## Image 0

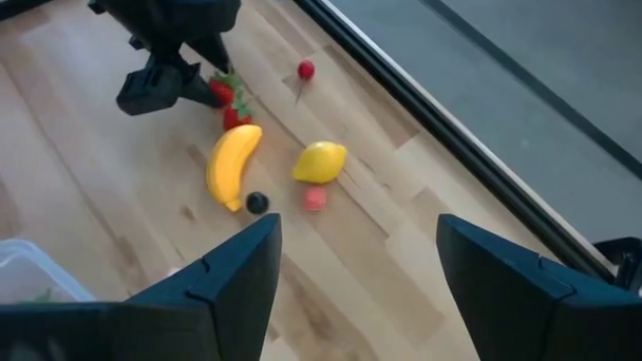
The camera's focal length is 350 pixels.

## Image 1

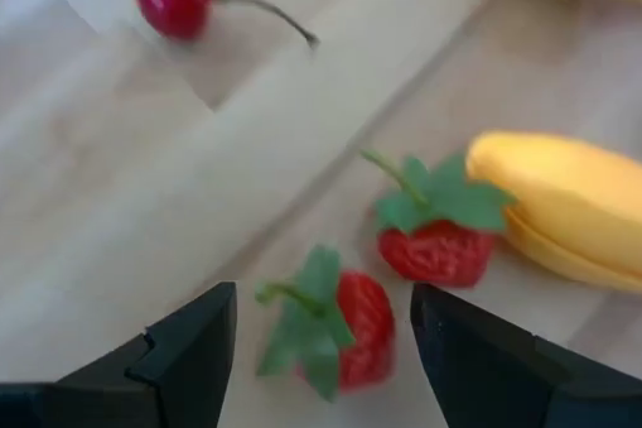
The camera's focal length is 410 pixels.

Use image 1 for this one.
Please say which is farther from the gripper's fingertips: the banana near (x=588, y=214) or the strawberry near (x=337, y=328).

The banana.

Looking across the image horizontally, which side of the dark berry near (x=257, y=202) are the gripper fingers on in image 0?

Right.

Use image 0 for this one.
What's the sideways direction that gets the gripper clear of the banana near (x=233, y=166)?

Right.

